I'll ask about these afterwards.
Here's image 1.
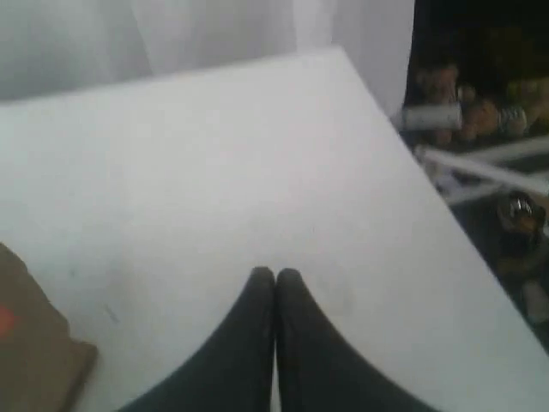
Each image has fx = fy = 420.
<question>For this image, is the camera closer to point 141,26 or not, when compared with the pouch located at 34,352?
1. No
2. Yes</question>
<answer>1</answer>
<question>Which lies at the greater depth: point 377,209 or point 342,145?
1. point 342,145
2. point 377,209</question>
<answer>1</answer>
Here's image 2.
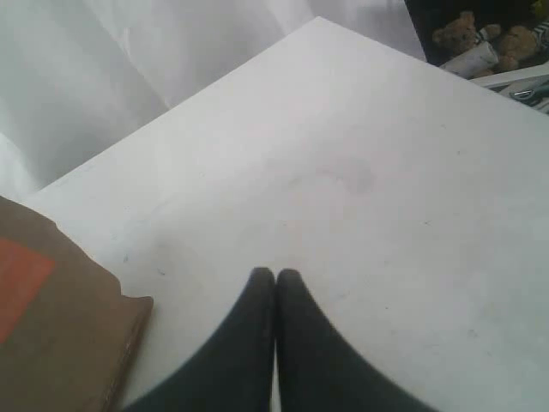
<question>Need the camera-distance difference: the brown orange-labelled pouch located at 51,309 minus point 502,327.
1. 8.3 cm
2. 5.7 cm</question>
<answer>2</answer>
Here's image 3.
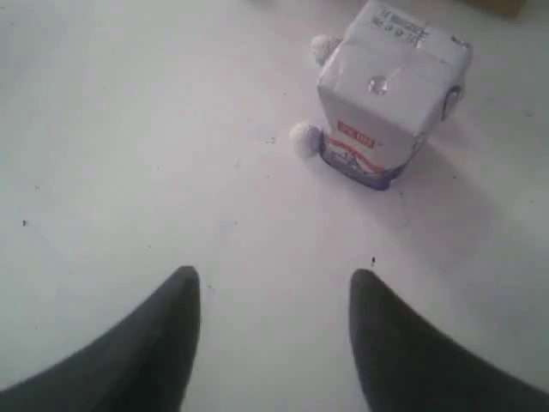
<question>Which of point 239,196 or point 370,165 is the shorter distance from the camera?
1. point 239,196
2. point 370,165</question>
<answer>2</answer>
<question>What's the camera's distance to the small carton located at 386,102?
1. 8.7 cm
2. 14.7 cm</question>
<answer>2</answer>
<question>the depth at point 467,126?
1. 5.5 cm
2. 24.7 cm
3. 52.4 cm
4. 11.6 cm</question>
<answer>2</answer>
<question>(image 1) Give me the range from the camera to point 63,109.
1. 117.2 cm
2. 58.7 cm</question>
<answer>2</answer>
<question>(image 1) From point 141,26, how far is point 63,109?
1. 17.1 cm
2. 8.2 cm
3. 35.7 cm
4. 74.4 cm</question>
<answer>1</answer>
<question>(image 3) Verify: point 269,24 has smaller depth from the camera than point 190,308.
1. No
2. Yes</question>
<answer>1</answer>
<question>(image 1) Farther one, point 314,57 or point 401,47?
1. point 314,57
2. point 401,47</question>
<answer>2</answer>
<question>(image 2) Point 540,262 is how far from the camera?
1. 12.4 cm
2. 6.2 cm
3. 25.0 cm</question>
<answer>3</answer>
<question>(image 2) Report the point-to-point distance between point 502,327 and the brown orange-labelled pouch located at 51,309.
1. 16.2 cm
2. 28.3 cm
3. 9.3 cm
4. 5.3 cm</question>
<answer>2</answer>
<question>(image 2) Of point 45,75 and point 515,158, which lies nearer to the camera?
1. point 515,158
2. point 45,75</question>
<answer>1</answer>
